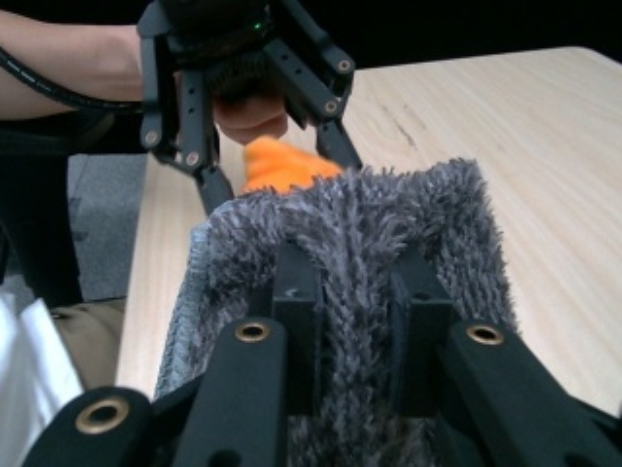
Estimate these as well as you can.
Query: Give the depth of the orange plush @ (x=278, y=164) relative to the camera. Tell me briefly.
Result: Somewhere near 0.127 metres.
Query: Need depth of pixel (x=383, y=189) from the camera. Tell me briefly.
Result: 0.090 metres from the camera.
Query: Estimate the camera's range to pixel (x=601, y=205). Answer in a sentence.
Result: Its depth is about 0.350 metres.
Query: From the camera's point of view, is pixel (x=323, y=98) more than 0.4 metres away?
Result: No.
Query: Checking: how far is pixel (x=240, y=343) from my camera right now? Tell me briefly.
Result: Roughly 0.064 metres.
